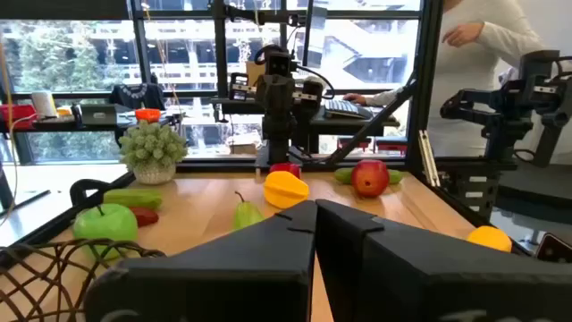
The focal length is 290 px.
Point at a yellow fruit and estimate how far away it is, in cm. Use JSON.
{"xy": [287, 190], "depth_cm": 60.6}
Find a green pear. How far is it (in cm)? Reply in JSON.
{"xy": [248, 216], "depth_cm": 41.6}
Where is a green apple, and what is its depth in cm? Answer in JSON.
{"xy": [105, 222], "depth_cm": 42.6}
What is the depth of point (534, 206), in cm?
158.9
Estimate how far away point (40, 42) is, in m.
2.869
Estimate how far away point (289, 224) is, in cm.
8.3
